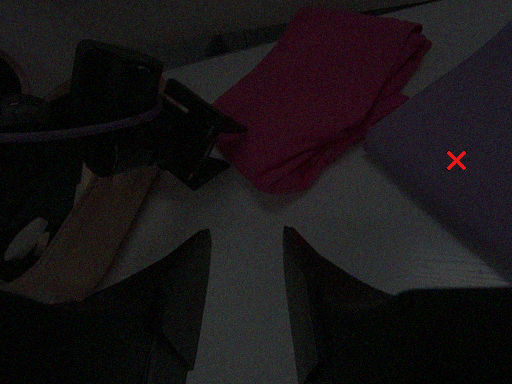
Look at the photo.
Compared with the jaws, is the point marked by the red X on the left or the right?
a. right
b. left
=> a
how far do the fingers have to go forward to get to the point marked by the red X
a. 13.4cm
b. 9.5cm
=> a
